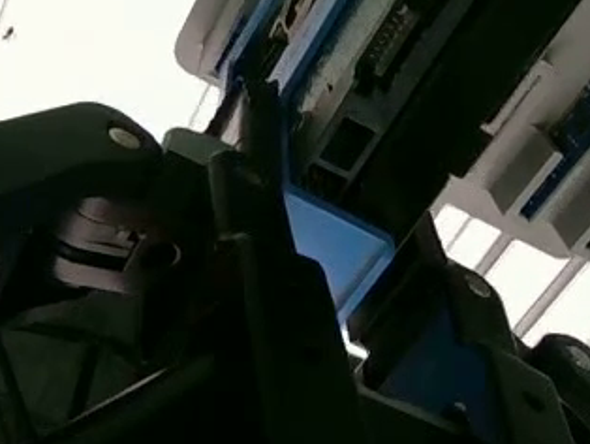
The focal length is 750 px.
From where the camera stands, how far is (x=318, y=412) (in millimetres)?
74

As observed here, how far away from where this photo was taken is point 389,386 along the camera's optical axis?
12.7 cm

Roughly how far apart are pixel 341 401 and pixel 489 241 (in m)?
0.29

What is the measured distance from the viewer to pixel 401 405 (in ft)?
0.31

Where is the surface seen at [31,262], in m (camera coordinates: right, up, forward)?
(-0.036, -0.006, 0.101)

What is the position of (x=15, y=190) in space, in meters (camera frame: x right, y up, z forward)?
(-0.033, 0.004, 0.087)

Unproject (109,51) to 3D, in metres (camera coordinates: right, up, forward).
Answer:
(-0.076, 0.070, 0.303)

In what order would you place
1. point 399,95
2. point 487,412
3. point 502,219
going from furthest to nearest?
1. point 502,219
2. point 399,95
3. point 487,412

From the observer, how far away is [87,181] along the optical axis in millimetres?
98

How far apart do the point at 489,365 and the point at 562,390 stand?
2.1 centimetres

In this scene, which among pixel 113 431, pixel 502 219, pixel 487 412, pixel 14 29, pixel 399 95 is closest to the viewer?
pixel 113 431

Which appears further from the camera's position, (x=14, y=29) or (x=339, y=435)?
(x=14, y=29)

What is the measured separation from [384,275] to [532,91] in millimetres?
191

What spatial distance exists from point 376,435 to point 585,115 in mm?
252

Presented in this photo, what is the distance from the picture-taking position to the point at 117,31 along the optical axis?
299mm

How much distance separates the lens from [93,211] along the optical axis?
0.10 m

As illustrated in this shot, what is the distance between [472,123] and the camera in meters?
0.11

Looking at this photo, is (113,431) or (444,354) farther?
(444,354)

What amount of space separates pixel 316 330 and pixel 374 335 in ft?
0.17

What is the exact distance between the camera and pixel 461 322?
0.12 meters

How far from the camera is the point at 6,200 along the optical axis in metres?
0.09

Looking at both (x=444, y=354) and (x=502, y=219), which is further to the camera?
(x=502, y=219)

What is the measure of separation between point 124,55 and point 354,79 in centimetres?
20.8
